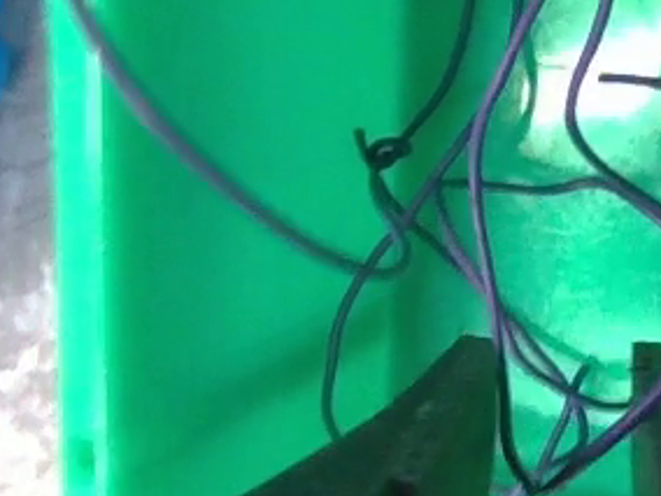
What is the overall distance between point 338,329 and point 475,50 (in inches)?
2.36

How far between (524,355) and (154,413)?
0.238ft

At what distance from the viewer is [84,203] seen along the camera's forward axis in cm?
15.0

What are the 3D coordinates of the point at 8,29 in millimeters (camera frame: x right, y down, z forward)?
(-72, -51, 260)

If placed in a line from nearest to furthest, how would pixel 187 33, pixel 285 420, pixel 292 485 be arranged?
pixel 292 485 < pixel 187 33 < pixel 285 420

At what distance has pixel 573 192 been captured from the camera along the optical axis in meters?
0.19

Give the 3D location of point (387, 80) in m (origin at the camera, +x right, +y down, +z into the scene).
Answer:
(0.011, -0.032, 0.198)

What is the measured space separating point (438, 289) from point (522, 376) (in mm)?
25

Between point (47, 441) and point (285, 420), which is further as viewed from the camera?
point (47, 441)

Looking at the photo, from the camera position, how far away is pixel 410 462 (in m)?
0.10

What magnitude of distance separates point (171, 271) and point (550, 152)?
0.07 m

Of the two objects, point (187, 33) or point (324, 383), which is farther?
point (324, 383)

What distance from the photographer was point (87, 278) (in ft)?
0.50

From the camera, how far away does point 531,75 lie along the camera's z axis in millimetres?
190

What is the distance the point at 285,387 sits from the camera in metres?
0.19

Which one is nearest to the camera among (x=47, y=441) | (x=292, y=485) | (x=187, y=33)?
(x=292, y=485)

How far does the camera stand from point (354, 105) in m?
0.19

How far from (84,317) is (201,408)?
27 mm

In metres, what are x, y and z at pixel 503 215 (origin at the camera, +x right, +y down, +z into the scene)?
(0.034, -0.006, 0.198)

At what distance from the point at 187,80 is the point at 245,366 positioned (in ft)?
0.17

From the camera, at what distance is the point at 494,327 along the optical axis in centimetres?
19.7

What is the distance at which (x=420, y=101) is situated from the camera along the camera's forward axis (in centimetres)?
20.1

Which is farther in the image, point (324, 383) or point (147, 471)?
point (324, 383)
